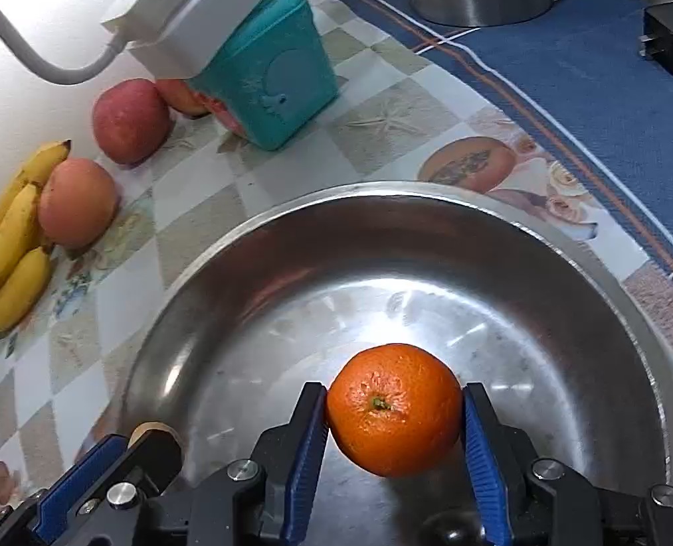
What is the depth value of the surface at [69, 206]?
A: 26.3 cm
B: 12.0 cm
A: 26.3 cm
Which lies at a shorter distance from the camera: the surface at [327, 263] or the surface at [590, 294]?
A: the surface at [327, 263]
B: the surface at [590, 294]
B: the surface at [590, 294]
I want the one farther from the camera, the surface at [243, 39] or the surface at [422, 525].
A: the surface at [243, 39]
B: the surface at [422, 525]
A: the surface at [243, 39]
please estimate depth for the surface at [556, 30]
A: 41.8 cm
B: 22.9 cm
B: 22.9 cm
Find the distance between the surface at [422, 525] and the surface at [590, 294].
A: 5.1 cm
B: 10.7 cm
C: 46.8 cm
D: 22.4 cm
B: 10.7 cm
